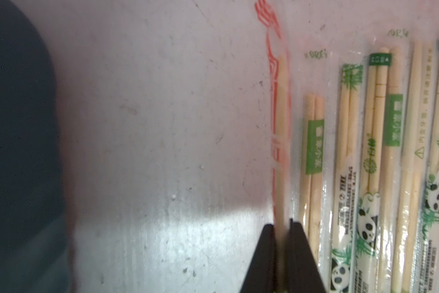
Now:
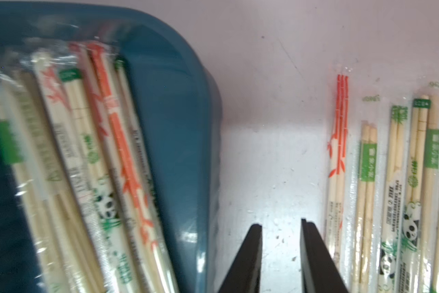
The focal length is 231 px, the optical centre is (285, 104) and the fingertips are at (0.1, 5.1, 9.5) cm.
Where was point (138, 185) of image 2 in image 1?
out of view
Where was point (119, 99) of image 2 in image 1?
out of view
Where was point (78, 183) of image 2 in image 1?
out of view
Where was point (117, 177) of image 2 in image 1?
out of view
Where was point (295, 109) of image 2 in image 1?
[200, 74]
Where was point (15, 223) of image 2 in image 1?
out of view
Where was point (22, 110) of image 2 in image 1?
out of view
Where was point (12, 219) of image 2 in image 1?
out of view
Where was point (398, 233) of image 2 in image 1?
[352, 234]
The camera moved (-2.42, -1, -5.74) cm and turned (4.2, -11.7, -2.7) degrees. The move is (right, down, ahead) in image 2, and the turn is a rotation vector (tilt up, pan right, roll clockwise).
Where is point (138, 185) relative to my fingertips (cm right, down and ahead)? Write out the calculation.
In image 1: out of view, so can't triangulate
Depth by eye ≈ 16.0 cm
Right of the camera ≈ -10.2 cm
Down from the camera ≈ 5.2 cm
From the fingertips = (right, down, depth) - fingertips = (-10.2, 5.2, 16.0) - (0.1, 5.1, 9.5) = (-10.3, 0.1, 6.5) cm
Between the fingers? no
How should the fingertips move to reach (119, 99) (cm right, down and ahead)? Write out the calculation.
In image 1: out of view, so can't triangulate
Depth by eye ≈ 15.9 cm
Right of the camera = (x - centre x) * depth / focal length = (119 - 285) * 15.9 / 231 = -11.4 cm
Down from the camera = (y - centre y) * depth / focal length = (99 - 104) * 15.9 / 231 = -0.3 cm
From the fingertips = (right, down, depth) - fingertips = (-11.4, -0.3, 15.9) - (0.1, 5.1, 9.5) = (-11.5, -5.4, 6.4) cm
Between the fingers? no
